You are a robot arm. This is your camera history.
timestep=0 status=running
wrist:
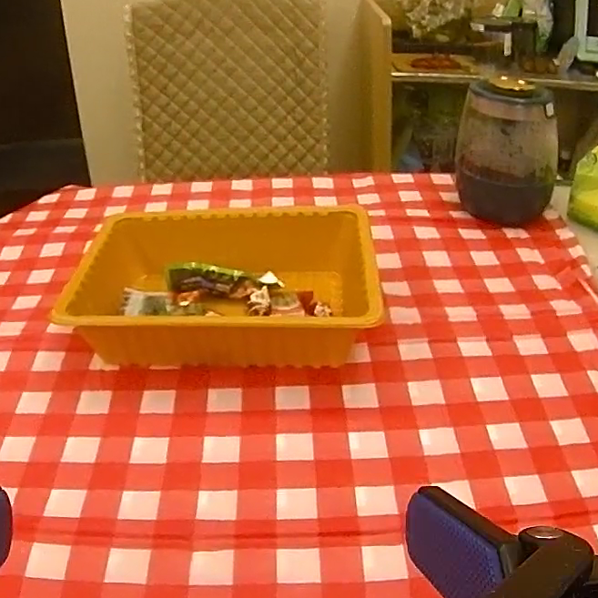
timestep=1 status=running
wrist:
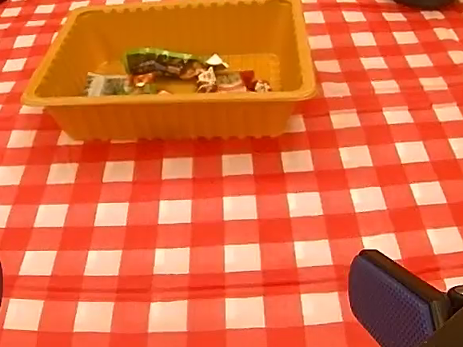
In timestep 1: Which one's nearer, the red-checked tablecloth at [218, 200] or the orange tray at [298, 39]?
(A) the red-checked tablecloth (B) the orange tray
(A) the red-checked tablecloth
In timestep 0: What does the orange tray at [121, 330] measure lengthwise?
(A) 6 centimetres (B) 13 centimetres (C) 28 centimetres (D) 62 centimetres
(C) 28 centimetres
